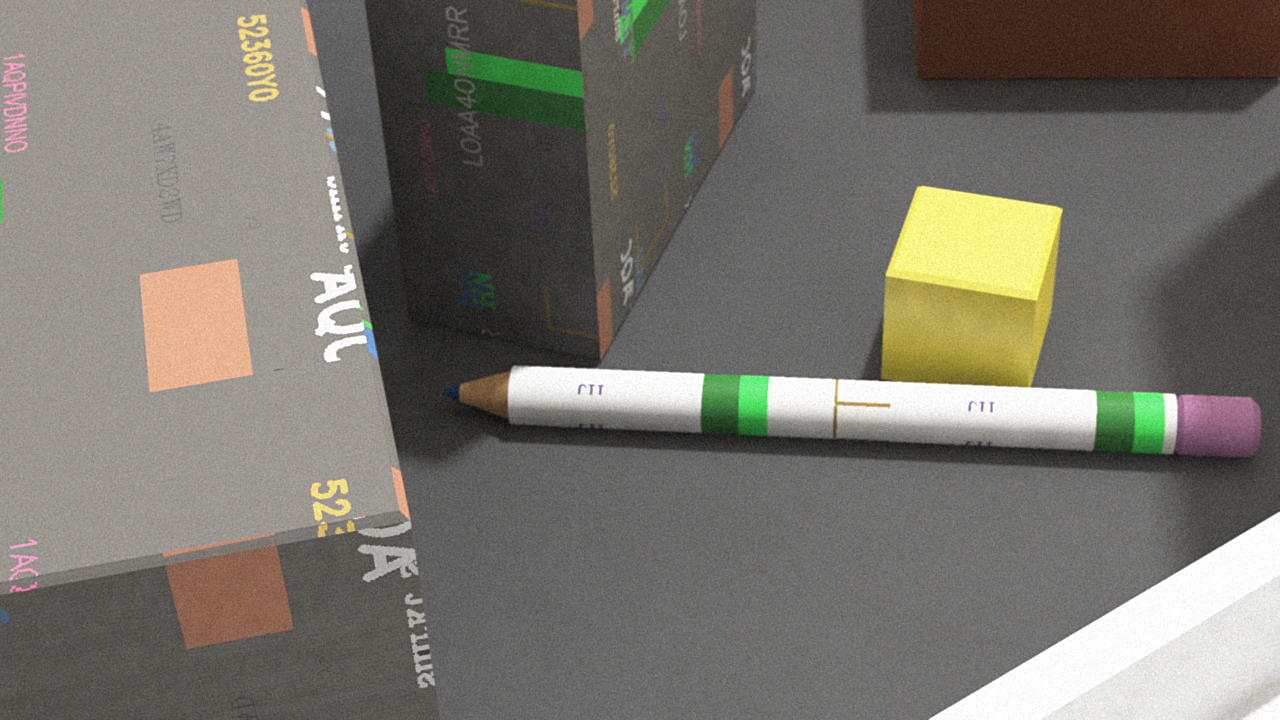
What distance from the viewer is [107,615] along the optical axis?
207 millimetres

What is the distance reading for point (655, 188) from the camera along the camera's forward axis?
336 millimetres

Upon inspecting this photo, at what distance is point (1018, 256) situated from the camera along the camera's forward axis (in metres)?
0.311

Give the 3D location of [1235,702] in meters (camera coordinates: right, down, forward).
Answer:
(0.071, 0.041, 0.272)

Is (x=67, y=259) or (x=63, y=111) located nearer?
(x=67, y=259)

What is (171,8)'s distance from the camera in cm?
27.3

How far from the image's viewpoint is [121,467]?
8.39 inches

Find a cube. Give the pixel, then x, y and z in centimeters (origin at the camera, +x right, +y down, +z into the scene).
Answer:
[969, 290], at (4.5, -0.9, 30.7)

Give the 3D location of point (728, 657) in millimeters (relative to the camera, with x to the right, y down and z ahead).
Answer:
(11, 37, 286)

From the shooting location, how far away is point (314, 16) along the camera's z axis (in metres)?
0.401

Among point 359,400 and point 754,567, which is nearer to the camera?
point 359,400

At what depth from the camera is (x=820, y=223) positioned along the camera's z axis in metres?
0.351

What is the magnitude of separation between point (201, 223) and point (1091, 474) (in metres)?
0.130

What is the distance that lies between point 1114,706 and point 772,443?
0.075 metres

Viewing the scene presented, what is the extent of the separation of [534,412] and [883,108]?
0.094 metres

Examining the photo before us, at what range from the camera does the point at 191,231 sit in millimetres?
240

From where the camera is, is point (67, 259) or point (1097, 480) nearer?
point (67, 259)

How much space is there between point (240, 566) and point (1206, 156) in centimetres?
20.5
